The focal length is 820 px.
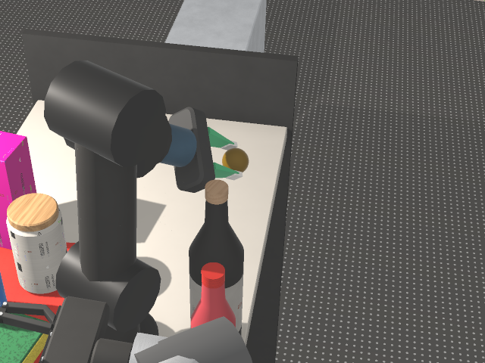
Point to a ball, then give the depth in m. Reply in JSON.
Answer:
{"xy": [236, 159], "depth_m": 1.290}

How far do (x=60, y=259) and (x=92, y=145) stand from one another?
382 mm

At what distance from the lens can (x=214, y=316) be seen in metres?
1.06

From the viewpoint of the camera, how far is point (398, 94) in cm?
326.6

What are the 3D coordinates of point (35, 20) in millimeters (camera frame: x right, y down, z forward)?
(-919, -720, 3665)

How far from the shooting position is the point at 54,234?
1.24m

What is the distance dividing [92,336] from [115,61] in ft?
2.68

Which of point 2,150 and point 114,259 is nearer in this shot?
point 114,259

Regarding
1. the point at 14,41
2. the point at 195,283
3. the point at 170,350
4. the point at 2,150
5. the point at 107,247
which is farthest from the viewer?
the point at 14,41

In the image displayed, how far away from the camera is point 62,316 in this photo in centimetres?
96.5

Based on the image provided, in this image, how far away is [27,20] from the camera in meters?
3.66

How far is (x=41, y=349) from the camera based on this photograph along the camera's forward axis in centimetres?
121.6

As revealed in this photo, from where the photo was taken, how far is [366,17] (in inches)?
147.73

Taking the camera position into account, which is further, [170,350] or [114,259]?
[114,259]

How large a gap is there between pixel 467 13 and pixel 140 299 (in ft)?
10.09

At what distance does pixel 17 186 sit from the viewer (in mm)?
1312

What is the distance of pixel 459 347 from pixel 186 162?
53.91 inches

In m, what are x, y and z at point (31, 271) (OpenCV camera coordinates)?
(-0.325, 0.138, 1.270)
